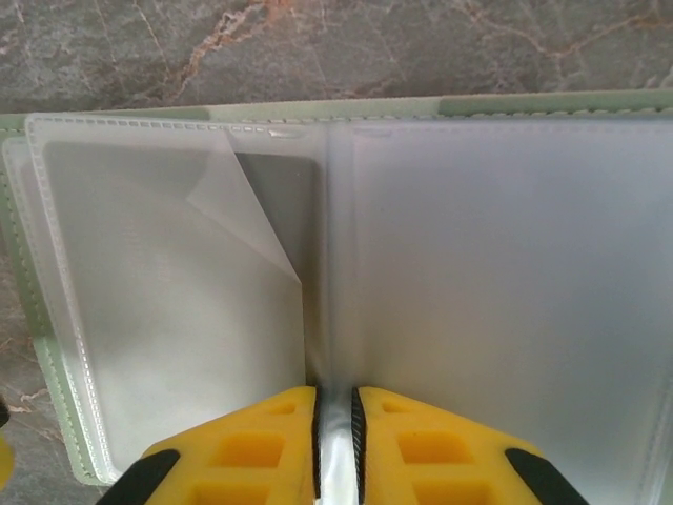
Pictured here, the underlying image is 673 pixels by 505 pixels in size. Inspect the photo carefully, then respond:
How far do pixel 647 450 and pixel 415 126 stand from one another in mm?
77

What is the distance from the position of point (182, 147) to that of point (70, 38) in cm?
3.5

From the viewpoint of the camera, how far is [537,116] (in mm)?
68

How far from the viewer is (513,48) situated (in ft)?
0.220

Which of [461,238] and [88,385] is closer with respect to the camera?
[461,238]

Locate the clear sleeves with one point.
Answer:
[421, 274]

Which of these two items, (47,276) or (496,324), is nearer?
(496,324)

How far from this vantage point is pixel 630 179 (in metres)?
0.066

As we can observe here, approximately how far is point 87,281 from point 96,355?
0.067ft

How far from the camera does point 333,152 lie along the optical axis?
0.075 metres

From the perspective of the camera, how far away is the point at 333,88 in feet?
0.249

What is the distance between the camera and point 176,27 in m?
0.080

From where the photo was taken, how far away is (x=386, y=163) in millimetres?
73

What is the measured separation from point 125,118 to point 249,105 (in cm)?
2.8

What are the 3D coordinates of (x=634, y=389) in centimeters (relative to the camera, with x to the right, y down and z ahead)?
(5.5, 2.6, 7.6)

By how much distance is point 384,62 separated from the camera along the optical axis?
7.3 centimetres

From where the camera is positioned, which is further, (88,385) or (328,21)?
(88,385)

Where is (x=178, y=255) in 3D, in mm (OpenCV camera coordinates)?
(-35, 1, 89)
